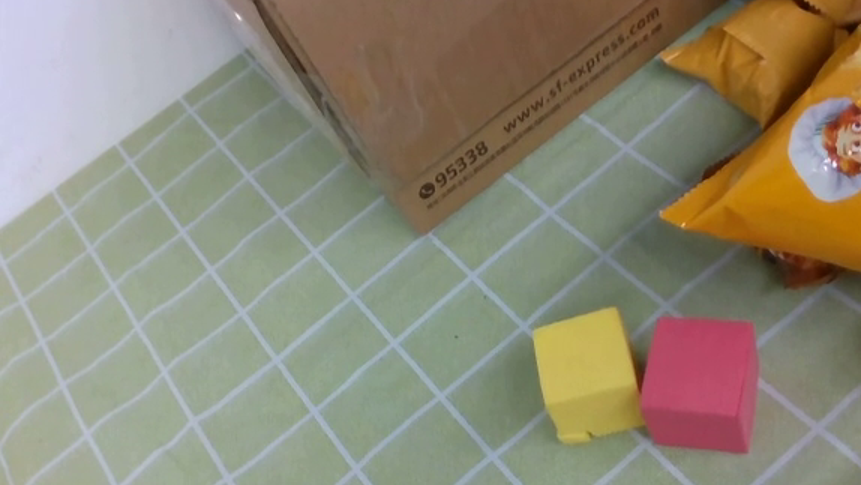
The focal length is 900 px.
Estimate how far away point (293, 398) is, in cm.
42.4
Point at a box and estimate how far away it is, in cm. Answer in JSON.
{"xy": [438, 74], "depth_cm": 37.8}
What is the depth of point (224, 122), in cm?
54.8
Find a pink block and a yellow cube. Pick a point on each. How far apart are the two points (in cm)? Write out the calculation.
Pink block: pixel (701, 377), depth ≈ 32.3 cm
Yellow cube: pixel (585, 358), depth ≈ 34.3 cm
Offset across the image ≈ 3.9 cm
Depth offset = 34.3 - 32.3 = 2.0 cm
Total distance = √(offset across the image² + depth offset²) = √(3.9² + 2.0²) = 4.4 cm
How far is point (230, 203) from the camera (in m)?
0.510
